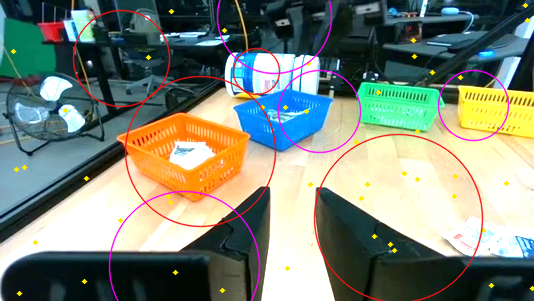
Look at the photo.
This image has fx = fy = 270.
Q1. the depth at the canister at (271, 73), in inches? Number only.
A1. 24.0

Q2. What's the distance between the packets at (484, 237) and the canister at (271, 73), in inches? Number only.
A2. 18.8

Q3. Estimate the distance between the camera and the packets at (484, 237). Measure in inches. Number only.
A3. 11.1

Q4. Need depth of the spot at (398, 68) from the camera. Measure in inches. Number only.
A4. 43.0

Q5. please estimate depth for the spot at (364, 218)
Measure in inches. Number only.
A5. 3.0

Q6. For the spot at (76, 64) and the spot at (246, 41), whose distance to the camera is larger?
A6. spot at (76, 64)

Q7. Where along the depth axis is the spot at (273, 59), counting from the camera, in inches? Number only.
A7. 24.3

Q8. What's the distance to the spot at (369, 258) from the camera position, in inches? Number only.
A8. 2.3

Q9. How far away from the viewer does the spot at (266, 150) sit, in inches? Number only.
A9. 17.6

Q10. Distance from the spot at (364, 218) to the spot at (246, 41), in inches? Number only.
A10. 96.4

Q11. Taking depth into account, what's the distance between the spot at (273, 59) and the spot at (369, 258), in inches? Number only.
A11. 23.9

